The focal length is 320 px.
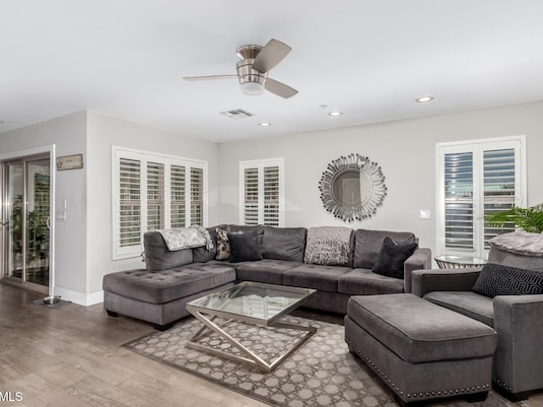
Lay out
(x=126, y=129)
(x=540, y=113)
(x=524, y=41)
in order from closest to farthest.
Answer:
1. (x=524, y=41)
2. (x=540, y=113)
3. (x=126, y=129)

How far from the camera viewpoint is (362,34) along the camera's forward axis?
7.64 feet

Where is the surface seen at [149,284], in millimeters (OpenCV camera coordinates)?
(-1255, 836, 3377)

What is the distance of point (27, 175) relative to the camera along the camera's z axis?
5.07 metres

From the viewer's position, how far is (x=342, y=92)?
3.52m

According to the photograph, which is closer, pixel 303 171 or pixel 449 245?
pixel 449 245

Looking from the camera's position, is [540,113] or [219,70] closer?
[219,70]

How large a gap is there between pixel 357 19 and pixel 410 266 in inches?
90.3

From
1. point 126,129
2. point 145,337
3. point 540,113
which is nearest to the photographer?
point 145,337

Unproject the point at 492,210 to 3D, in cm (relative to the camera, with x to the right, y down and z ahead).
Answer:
(274, 9, 398)

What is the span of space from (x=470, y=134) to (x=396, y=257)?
1945 millimetres

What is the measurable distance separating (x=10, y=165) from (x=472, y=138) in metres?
6.95

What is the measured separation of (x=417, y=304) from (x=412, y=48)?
199cm

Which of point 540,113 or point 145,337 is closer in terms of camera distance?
point 145,337

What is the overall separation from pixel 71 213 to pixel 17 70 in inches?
75.6

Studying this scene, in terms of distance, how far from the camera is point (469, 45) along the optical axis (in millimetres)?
2467

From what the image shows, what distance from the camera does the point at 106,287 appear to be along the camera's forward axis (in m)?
3.74

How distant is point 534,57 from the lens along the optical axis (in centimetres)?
266

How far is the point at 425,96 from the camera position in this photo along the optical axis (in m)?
3.63

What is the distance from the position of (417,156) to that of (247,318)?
3.31 m

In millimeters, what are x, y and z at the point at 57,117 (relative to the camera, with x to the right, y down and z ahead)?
(-2931, -1184, 4463)

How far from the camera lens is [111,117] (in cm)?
440

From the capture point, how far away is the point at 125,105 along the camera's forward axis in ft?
12.8
